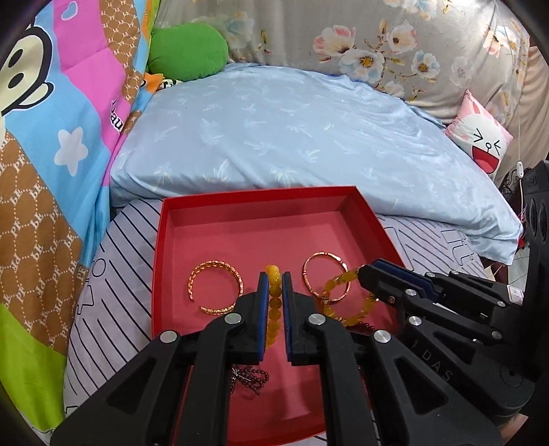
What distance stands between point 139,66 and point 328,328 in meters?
0.585

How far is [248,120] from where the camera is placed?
1.238ft

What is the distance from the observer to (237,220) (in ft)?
0.852

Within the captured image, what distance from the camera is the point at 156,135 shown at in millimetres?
310

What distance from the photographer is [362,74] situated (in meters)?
0.764

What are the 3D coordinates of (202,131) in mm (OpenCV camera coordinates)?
(-124, -160, 329)

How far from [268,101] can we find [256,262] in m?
0.428

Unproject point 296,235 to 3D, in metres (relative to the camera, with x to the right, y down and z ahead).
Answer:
(0.028, 0.015, 0.260)

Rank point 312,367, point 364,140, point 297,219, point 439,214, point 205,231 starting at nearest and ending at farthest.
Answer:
1. point 312,367
2. point 205,231
3. point 297,219
4. point 439,214
5. point 364,140

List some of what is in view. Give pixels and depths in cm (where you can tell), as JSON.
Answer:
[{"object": "red tray", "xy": [275, 206], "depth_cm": 25.9}, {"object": "yellow bead bracelet", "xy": [273, 302]}]

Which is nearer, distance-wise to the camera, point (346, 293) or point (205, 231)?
point (346, 293)

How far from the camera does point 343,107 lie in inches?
21.31

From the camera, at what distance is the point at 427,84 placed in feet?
2.259

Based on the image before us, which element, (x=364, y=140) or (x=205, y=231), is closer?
(x=205, y=231)

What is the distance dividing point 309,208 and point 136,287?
0.764 ft

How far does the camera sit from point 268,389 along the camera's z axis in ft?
0.476

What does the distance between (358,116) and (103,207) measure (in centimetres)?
62.4

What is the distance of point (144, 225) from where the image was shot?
9.44 inches
